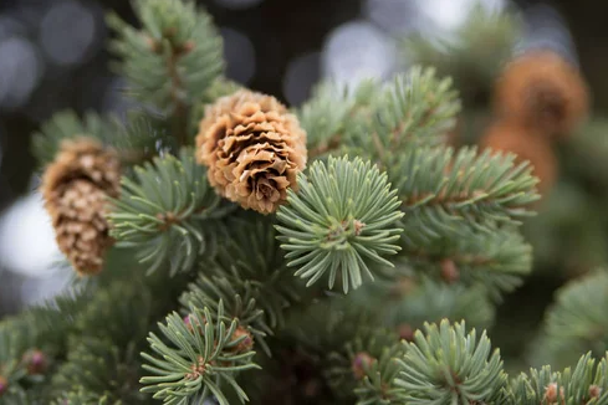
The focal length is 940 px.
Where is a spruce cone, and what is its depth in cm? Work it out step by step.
Position in the image: (81, 201)
Endpoints: (81, 138), (82, 275)
Span in the image = √((82 − 81)² + (275 − 138)²) = 137 px
Actual span ≈ 5.9 cm
Distance = focal length × actual span ÷ span in the image = 940 × 5.9 ÷ 137 = 40.5 cm
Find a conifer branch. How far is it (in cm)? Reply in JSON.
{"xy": [168, 54], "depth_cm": 42.0}
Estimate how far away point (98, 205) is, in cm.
40.1
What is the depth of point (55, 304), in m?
0.439
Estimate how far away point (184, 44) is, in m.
0.422
